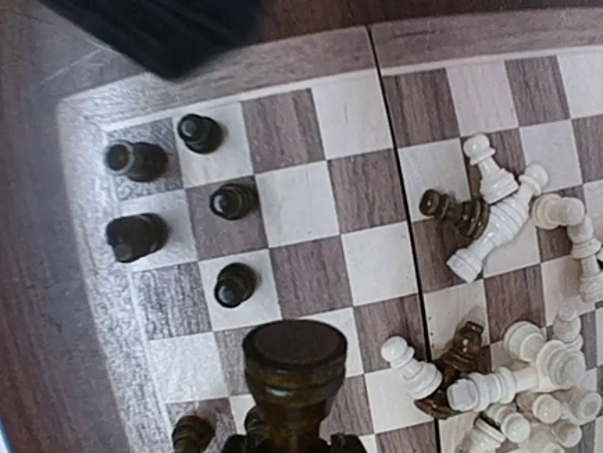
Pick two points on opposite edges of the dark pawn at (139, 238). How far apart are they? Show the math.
Physical span ≈ 1.5 cm
Edge pixels: (130, 217), (146, 254)
Apparent span = √((146 − 130)² + (254 − 217)²) = 40 px
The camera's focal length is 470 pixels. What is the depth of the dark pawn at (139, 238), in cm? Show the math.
Distance from the camera = focal length × physical span / apparent span = 470 × 1.5 / 40 = 17.6 cm
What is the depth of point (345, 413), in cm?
19.2
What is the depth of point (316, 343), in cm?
8.1
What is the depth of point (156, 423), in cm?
19.5
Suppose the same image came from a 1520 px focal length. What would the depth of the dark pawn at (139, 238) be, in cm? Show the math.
Distance from the camera = focal length × physical span / apparent span = 1520 × 1.5 / 40 = 57.0 cm
